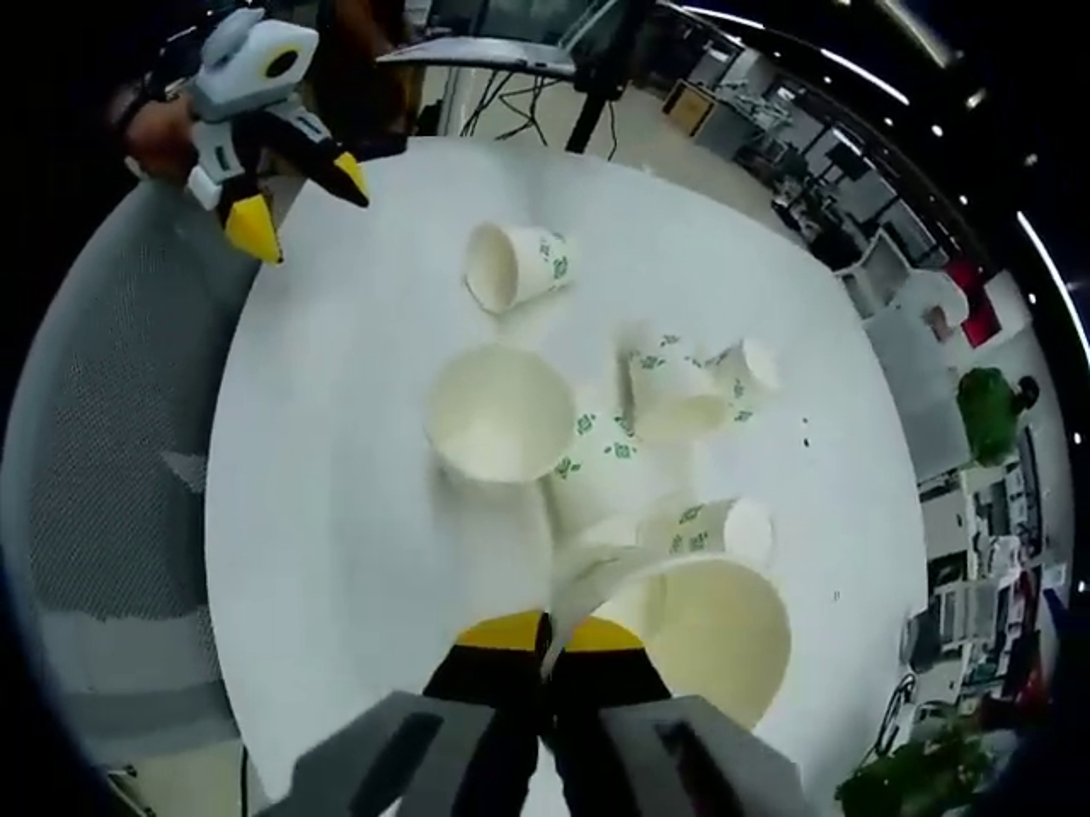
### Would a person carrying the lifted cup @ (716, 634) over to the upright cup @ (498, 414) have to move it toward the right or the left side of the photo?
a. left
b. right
a

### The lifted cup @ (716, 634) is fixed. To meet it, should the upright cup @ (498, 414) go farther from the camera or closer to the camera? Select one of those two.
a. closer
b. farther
a

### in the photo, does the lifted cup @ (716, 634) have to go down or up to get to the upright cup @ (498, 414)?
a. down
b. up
b

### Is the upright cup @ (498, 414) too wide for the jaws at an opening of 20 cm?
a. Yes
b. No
b

